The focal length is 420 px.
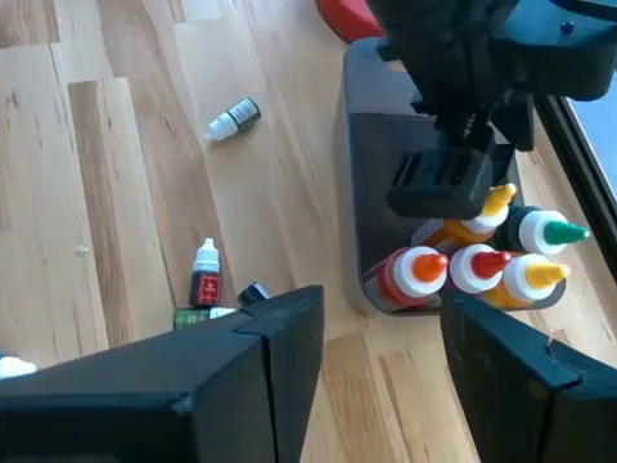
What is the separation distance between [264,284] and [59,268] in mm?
140

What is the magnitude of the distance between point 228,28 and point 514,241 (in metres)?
0.302

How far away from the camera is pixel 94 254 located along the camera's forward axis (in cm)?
30.8

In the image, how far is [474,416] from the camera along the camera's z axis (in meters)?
0.081

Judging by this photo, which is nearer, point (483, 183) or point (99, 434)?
point (99, 434)

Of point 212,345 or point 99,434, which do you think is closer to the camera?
point 99,434

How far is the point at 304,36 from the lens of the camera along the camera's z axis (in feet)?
1.265

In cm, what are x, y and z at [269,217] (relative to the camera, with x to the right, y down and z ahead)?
(-3.0, -1.1, 33.0)

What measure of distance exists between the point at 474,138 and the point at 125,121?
26.5 cm

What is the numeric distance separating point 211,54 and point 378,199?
20.1 centimetres

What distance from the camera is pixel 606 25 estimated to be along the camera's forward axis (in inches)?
6.94

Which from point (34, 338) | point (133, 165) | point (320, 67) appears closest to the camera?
point (34, 338)

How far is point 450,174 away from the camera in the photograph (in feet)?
0.682

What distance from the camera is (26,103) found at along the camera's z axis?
13.21 inches

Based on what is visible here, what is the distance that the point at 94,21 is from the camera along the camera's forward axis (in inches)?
14.33

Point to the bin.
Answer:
[379,212]

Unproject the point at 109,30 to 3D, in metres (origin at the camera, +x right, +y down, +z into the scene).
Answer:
(-0.165, -0.169, 0.363)

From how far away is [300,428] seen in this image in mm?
78
